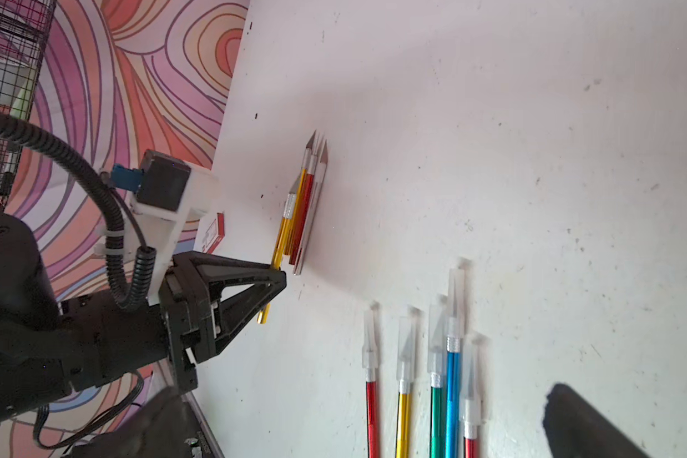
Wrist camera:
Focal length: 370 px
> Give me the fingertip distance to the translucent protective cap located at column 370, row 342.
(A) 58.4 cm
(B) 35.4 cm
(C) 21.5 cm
(C)
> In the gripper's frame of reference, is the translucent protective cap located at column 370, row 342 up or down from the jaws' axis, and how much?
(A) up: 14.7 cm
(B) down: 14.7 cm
(B)
